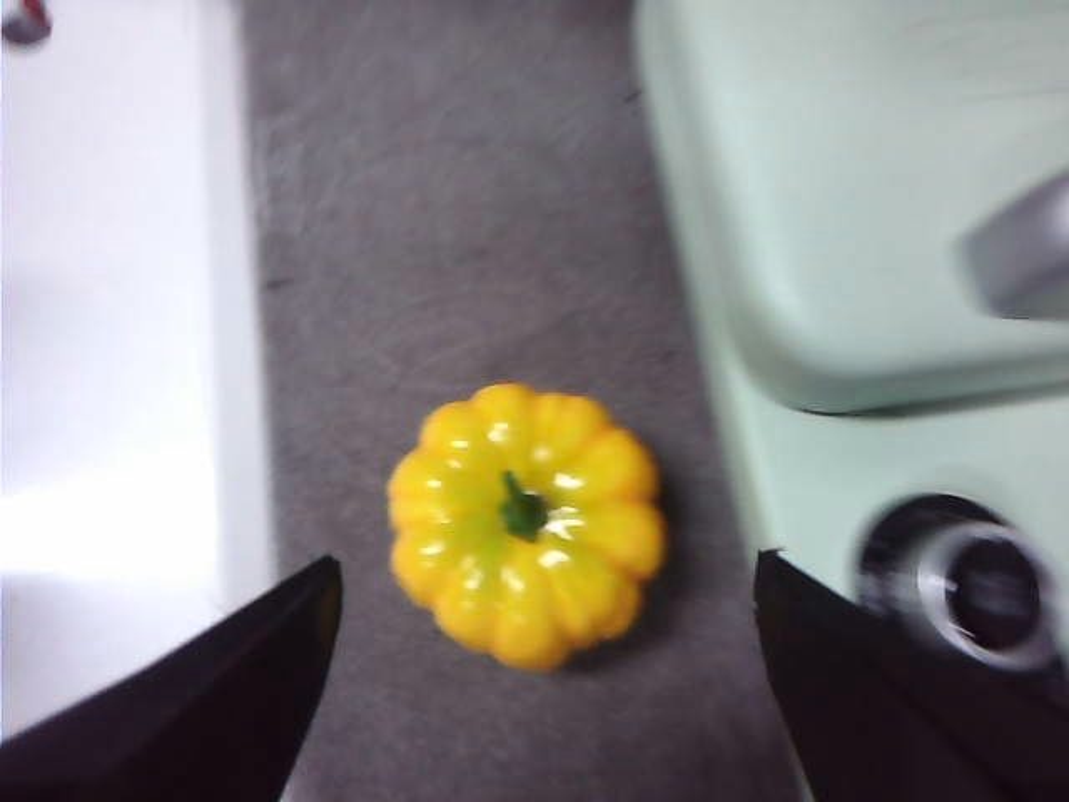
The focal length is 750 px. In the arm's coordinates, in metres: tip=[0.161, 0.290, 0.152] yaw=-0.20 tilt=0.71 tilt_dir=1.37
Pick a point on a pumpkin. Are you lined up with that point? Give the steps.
Pumpkin: pixel (526, 523)
Spot straight below the gripper: (546, 611)
Error right in the image ~ -0.006 m
Error up in the image ~ 0.022 m
Image right, in the arm's axes = (cos(yaw), sin(yaw)) = (cos(-0.20), sin(-0.20)) = (0.980, -0.199)
Image up, in the arm's axes = (-sin(yaw), cos(yaw)) = (0.199, 0.980)
Move = error right * image right + error up * image up = -0.006 * (0.980, -0.199) + 0.022 * (0.199, 0.980) = (-0.002, 0.023) m
Target = tip + move = (0.161, 0.290) + (-0.002, 0.023) = (0.159, 0.313) m
Length of the move = sqrt((-0.002)**2 + 0.023**2) = 0.023 m
Lined up (within 0.02 m)? 0.023 >= 0.02, so no
